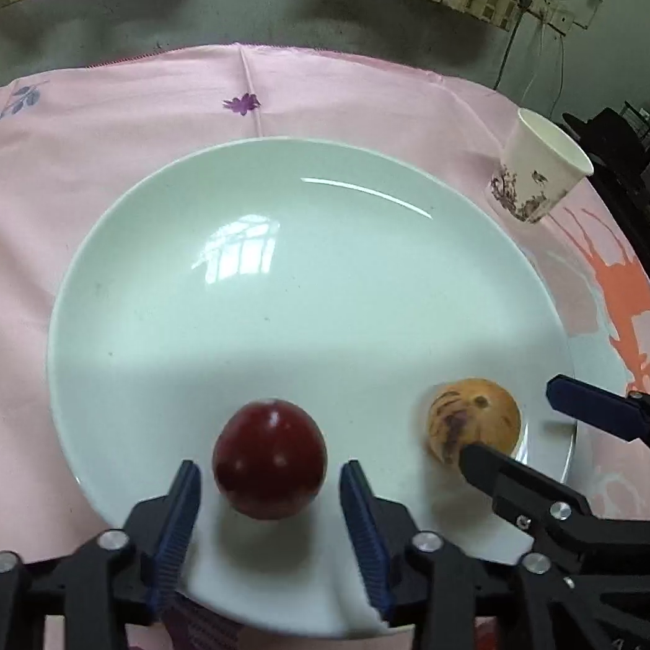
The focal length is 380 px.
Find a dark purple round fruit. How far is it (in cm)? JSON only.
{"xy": [269, 452], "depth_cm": 11.3}
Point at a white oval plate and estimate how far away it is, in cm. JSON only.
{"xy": [321, 276], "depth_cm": 19.5}
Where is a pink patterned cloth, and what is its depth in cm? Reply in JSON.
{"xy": [43, 155], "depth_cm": 21.2}
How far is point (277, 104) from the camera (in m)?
0.26
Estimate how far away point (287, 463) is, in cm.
11.3
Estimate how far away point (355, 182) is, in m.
0.21
